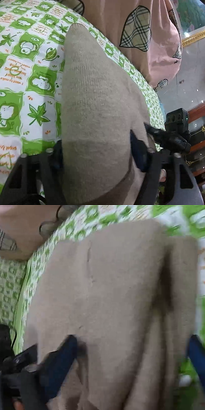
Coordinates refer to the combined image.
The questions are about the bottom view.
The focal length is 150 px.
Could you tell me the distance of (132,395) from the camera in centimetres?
9.3

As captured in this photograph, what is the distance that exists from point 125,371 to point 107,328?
0.03 metres

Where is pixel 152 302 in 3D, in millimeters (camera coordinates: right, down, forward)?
(33, -3, 98)

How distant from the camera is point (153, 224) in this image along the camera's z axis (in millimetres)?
101

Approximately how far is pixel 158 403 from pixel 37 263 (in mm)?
565

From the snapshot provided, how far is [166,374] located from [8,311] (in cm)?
78.8

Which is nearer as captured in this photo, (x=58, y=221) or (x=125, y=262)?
(x=125, y=262)

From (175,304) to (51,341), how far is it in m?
0.12

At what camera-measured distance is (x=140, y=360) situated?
0.10 metres

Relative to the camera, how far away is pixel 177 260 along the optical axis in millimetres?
102

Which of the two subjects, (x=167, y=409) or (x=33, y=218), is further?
(x=33, y=218)

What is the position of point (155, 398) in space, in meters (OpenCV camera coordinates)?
(0.033, 0.062, 0.087)

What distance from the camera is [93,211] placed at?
0.28 metres

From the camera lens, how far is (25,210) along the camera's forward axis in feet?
1.12

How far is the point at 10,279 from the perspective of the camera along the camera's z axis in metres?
0.67

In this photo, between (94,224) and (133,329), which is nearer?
(133,329)

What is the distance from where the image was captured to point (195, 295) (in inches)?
4.03
